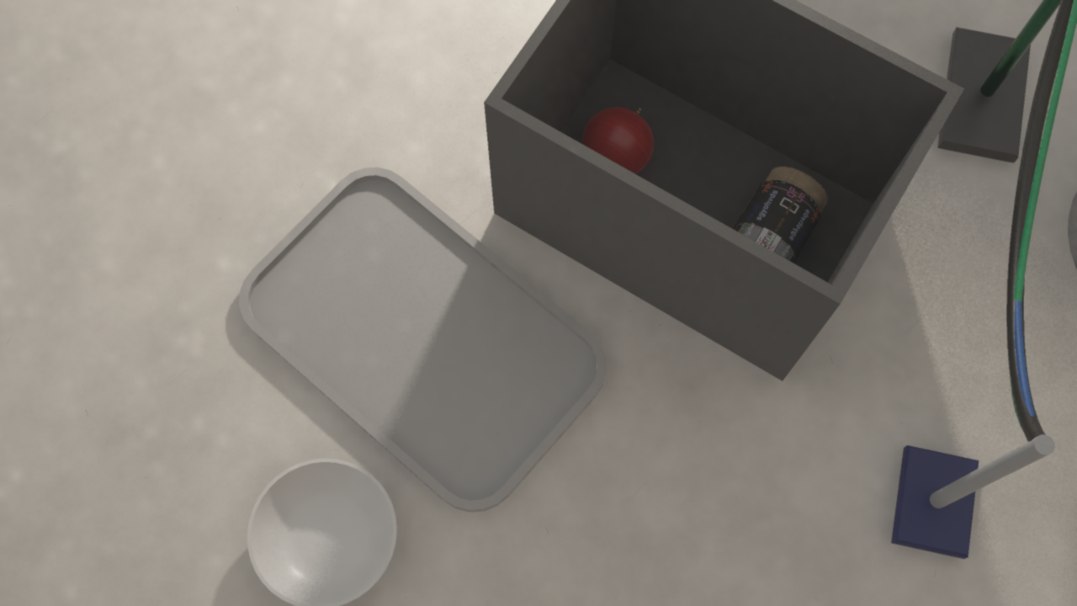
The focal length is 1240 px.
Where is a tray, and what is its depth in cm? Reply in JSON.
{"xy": [424, 337], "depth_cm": 109.9}
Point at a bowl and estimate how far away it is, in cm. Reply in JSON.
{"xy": [321, 533], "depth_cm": 104.5}
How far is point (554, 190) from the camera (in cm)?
100.5
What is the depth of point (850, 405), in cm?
108.3
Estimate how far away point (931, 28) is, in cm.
119.8
